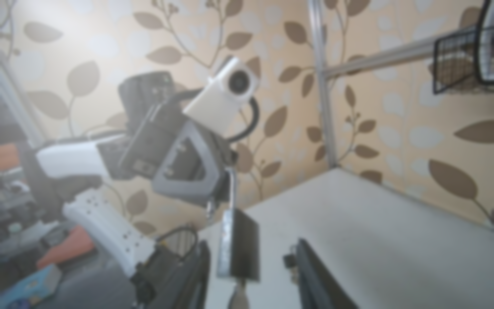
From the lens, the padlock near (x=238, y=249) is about 79 mm away.
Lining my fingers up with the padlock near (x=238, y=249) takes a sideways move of 6 mm left.
